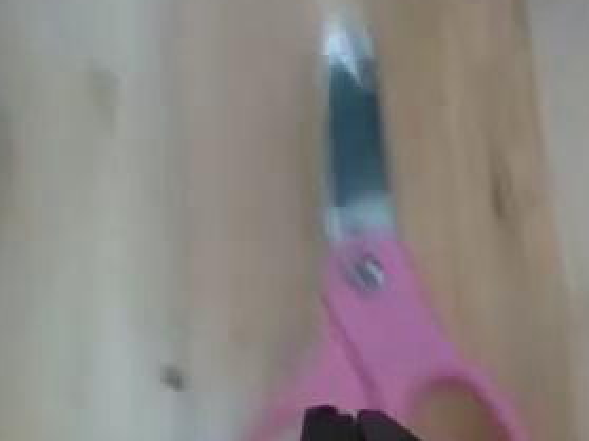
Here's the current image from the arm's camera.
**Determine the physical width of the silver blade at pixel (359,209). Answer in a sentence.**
I'd put it at 1.0 cm.

